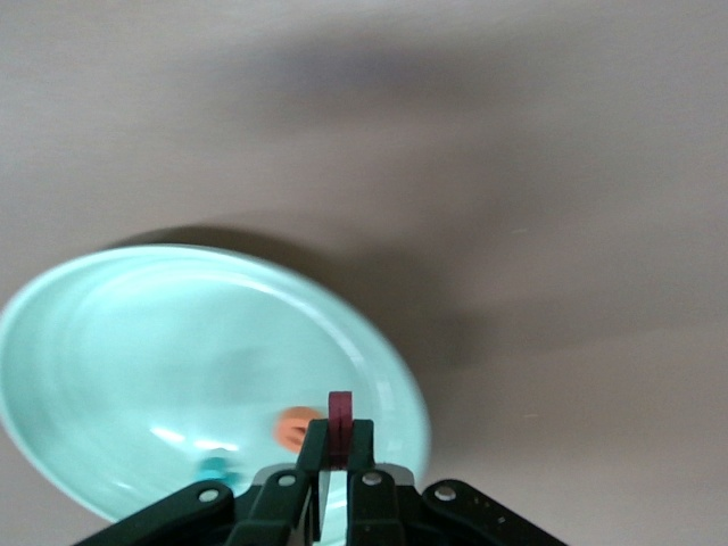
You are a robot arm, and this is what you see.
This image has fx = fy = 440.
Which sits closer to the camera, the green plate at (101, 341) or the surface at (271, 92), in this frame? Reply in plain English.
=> Going with the surface at (271, 92).
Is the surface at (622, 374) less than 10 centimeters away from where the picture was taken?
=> No
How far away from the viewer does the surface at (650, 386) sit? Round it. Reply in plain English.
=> Looks like 21 centimeters.
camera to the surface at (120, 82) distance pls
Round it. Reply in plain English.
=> The camera is 16 centimeters from the surface at (120, 82).
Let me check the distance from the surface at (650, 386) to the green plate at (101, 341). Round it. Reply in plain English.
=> 26 centimeters or so.
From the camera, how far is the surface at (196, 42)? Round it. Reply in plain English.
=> I'd estimate 15 centimeters.
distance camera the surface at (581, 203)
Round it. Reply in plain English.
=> It's about 17 centimeters away.
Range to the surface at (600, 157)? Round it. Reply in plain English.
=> 16 centimeters.
